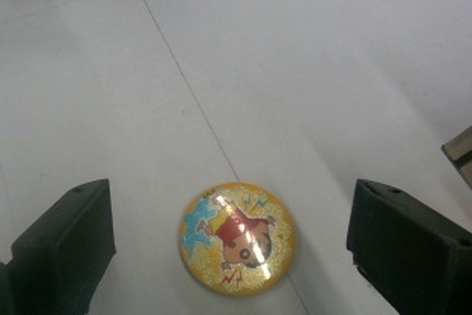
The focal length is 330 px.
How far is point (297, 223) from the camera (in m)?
0.131
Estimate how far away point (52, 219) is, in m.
0.073
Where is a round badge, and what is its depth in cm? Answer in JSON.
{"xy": [236, 228], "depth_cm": 12.3}
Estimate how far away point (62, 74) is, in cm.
16.0
